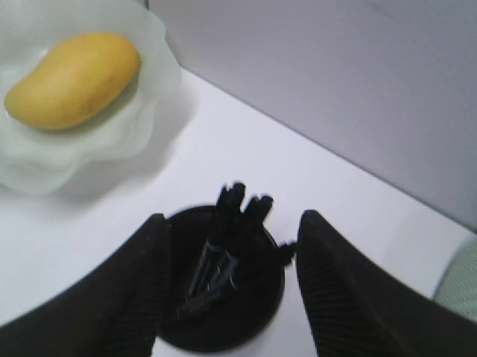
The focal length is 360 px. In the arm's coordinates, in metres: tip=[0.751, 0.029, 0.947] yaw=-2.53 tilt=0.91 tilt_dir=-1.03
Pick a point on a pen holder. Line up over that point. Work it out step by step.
Pen holder: pixel (246, 321)
Where the gripper would land: (216, 296)
Error right in the picture ≈ 0.020 m
Error up in the picture ≈ -0.014 m
Picture right, in the arm's axes = (cos(yaw), sin(yaw)) = (cos(-2.53), sin(-2.53)) = (-0.819, -0.574)
Picture up, in the arm's axes = (-sin(yaw), cos(yaw)) = (0.574, -0.819)
Move = error right × picture right + error up × picture up = 0.020 × (-0.819, -0.574) + (-0.014) × (0.574, -0.819) = (-0.024, 0.000) m
Goal = tip + move = (0.751, 0.029) + (-0.024, 0.000) = (0.727, 0.029) m
Distance to move = √((-0.024)² + 0.000²) = 0.024 m
Lined up to begin with (within 0.02 m)? 0.024 ≥ 0.02, so no
